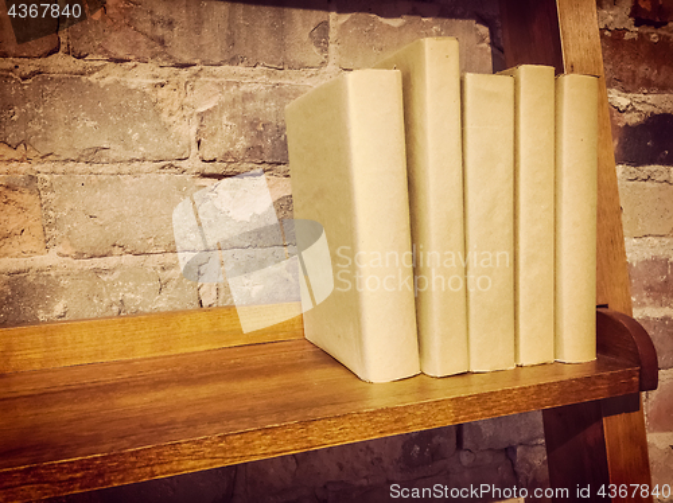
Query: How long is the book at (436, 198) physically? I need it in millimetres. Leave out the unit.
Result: 234
